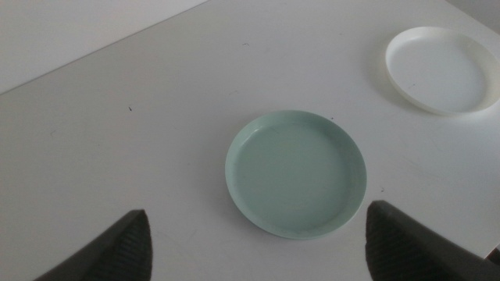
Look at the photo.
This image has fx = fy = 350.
Find the left/right offset of the green bowl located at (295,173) relative to the tips of the gripper.
A. left: 2.5 inches
B. right: 2.5 inches
B
If I'm looking through this camera, how far away is the green bowl?
A. 34.0 inches
B. 98.4 inches
C. 57.8 inches
D. 20.0 inches
D
